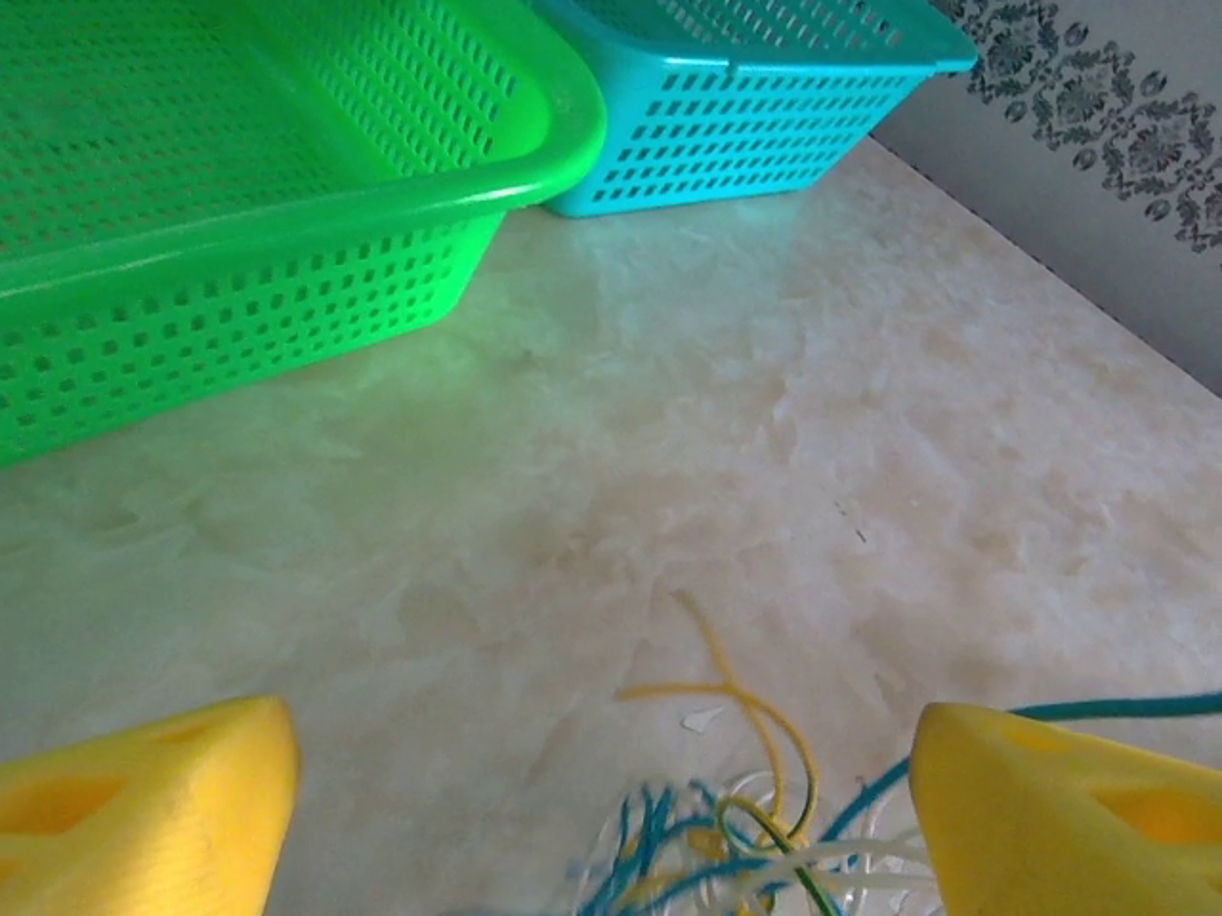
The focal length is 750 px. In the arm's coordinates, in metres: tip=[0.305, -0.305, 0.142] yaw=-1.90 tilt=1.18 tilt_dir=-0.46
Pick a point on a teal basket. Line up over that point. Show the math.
Teal basket: pixel (736, 96)
Where the gripper would land: (441, 908)
Offset right in the image ≈ 0.066 m
Offset up in the image ≈ 0.291 m
Image right, in the arm's axes = (cos(yaw), sin(yaw)) = (cos(-1.90), sin(-1.90)) = (-0.323, -0.946)
Image up, in the arm's axes = (-sin(yaw), cos(yaw)) = (0.946, -0.323)
Move = offset right · image right + offset up · image up = 0.066 · (-0.323, -0.946) + 0.291 · (0.946, -0.323) = (0.254, -0.156) m
Goal = tip + move = (0.305, -0.305) + (0.254, -0.156) = (0.559, -0.461) m
Distance to move = √(0.254² + (-0.156)²) = 0.298 m
Lined up before moving (within 0.02 m)? 0.298 ≥ 0.02, so no
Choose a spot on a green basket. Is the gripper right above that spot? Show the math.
Green basket: pixel (252, 189)
Where the gripper would land: (441, 908)
Offset right in the image ≈ -0.117 m
Offset up in the image ≈ 0.247 m
Image right, in the arm's axes = (cos(yaw), sin(yaw)) = (cos(-1.90), sin(-1.90)) = (-0.323, -0.946)
Image up, in the arm's axes = (-sin(yaw), cos(yaw)) = (0.946, -0.323)
Move = offset right · image right + offset up · image up = -0.117 · (-0.323, -0.946) + 0.247 · (0.946, -0.323) = (0.271, 0.031) m
Goal = tip + move = (0.305, -0.305) + (0.271, 0.031) = (0.576, -0.274) m
Distance to move = √(0.271² + 0.031²) = 0.273 m
Lined up (within 0.02 m)? 0.273 ≥ 0.02, so no
